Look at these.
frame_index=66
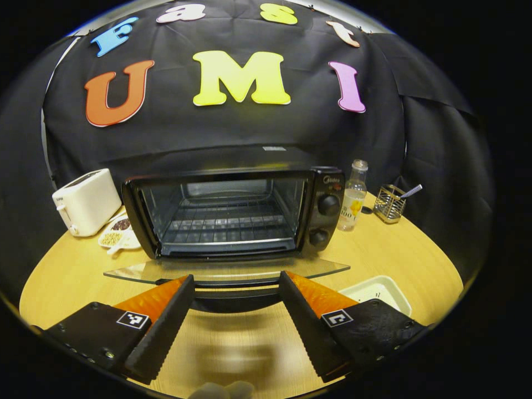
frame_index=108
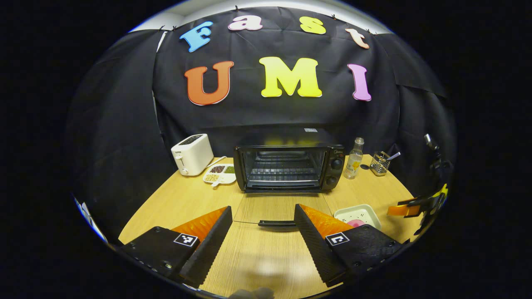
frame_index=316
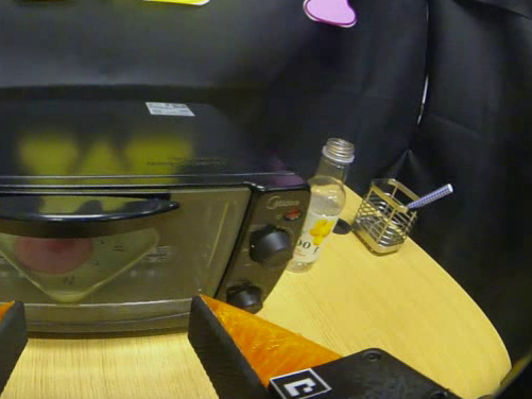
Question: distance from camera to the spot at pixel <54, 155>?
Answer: 7.2 inches

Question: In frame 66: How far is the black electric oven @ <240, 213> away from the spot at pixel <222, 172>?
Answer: 7.1 inches

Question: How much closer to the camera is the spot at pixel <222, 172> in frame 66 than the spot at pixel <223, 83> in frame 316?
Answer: 14.1 inches

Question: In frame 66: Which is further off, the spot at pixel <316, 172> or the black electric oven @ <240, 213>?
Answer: The black electric oven @ <240, 213>

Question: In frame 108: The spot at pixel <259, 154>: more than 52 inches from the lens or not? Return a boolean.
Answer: False

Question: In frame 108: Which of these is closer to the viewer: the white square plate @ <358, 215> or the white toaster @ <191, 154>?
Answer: The white square plate

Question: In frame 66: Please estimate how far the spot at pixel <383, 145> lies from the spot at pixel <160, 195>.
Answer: 35.3 inches

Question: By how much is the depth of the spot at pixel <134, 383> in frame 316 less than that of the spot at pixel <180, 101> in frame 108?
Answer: 14.1 inches

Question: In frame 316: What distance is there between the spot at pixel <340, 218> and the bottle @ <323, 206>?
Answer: 7.7 inches

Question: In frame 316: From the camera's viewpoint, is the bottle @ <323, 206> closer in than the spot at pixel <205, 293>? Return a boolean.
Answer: False

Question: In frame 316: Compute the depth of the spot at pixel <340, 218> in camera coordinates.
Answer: 21.9 inches

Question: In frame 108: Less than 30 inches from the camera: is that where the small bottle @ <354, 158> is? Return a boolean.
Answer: True

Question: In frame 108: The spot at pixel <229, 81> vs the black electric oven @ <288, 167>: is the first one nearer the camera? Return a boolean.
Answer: False

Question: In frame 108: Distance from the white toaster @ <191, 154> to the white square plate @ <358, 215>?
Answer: 24.8 inches

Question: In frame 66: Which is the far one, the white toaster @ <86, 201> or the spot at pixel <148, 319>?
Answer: The white toaster @ <86, 201>

